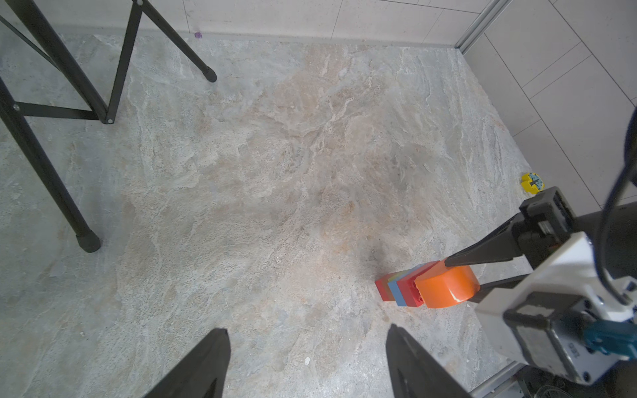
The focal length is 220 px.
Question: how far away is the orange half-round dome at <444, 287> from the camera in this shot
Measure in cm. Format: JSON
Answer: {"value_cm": 24.1}

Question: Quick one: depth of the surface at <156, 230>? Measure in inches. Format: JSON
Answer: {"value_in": 11.8}

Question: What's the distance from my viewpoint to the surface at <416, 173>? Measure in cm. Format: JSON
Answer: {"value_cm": 45.9}

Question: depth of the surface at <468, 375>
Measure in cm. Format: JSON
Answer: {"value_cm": 35.0}

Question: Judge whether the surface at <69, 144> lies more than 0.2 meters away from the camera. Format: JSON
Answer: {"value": true}

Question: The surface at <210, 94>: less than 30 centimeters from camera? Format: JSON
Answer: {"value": false}

